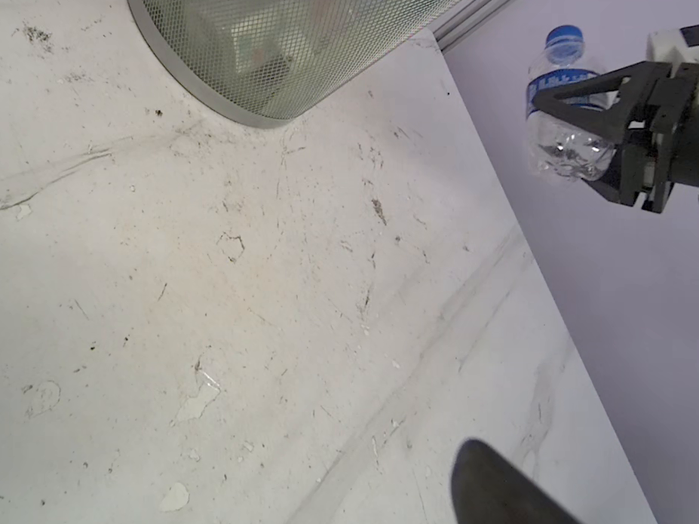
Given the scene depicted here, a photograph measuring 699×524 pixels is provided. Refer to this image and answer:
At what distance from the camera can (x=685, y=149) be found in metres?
0.450

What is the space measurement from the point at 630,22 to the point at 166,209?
0.759 m

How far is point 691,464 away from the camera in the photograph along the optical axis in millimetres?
777

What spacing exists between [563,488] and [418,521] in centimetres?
23.9

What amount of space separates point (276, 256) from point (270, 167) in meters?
0.081

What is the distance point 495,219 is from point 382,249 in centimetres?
29.4

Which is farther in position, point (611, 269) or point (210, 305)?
point (611, 269)

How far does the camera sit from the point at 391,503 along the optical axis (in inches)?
15.64

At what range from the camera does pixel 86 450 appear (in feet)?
0.779

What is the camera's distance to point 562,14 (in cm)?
86.9

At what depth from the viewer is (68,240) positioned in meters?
0.261

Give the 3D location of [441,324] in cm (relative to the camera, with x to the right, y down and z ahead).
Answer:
(7.8, 5.1, 54.4)

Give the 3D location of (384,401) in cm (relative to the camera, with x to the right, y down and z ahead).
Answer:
(2.0, 9.7, 43.3)

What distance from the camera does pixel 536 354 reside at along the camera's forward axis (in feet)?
2.226

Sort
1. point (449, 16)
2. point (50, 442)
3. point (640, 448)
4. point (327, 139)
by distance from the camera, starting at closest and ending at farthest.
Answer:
point (50, 442)
point (327, 139)
point (640, 448)
point (449, 16)

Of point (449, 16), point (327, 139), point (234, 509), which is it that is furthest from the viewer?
point (449, 16)

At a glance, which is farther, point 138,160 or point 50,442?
point 138,160

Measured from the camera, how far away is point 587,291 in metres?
0.840

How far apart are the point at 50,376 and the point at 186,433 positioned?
8.4 cm

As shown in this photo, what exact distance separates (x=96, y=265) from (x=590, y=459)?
1.900 feet

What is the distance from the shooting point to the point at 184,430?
0.284 metres

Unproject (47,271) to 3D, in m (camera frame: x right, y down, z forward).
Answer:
(-0.161, 0.007, 0.246)

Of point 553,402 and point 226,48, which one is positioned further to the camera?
point 553,402
